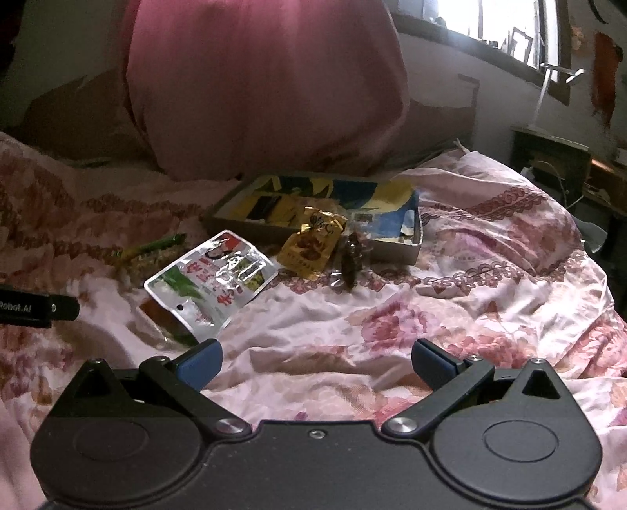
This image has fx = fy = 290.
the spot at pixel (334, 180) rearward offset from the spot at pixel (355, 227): 0.202 m
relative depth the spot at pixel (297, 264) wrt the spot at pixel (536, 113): -0.365 m
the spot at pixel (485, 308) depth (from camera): 0.362 m
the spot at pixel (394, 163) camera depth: 0.827 m
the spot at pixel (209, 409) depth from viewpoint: 0.062 m
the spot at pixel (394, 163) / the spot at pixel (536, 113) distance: 0.664 m
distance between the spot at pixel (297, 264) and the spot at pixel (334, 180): 0.309 m
